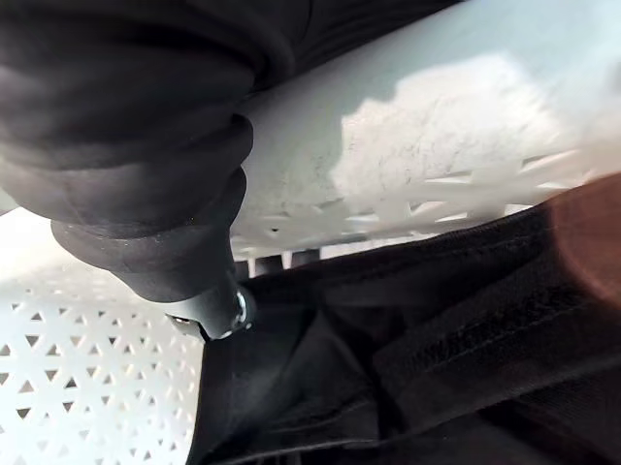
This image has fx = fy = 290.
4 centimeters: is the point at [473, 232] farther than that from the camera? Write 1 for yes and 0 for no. 1
